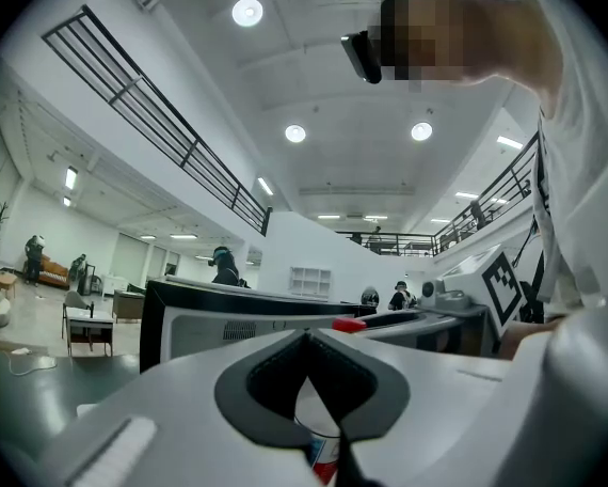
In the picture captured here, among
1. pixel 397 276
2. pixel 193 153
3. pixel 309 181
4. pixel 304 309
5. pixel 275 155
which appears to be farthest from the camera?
pixel 309 181

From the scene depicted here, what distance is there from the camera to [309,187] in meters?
6.962

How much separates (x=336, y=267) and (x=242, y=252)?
248.4 centimetres

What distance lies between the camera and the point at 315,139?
469.6 cm

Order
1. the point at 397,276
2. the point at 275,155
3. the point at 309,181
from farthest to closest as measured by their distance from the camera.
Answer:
the point at 309,181 > the point at 275,155 > the point at 397,276

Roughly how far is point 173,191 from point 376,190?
695.4 cm

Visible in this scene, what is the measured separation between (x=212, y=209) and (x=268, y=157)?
308.9 centimetres

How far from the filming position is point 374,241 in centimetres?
610.4

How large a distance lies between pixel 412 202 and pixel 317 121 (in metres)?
5.477

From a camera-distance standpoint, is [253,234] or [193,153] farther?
[253,234]

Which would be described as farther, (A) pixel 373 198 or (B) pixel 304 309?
(A) pixel 373 198

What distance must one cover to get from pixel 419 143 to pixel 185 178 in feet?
20.473

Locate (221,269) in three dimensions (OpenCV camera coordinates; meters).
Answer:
(-0.779, 0.243, 1.402)

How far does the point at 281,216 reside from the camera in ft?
16.989

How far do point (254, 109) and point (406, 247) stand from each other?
6807 mm

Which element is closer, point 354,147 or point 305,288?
point 305,288

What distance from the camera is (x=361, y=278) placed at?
3.875 meters

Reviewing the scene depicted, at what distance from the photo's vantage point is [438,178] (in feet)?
16.006

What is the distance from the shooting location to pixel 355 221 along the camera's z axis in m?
8.831

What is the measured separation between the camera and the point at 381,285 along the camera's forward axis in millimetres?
3727

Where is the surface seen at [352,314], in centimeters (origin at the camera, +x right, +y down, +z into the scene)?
(12.1, 17.7, 36.8)

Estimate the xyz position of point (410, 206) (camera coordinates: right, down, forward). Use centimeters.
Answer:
(510.2, -181.3, 680.7)

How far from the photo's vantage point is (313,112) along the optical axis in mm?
3850
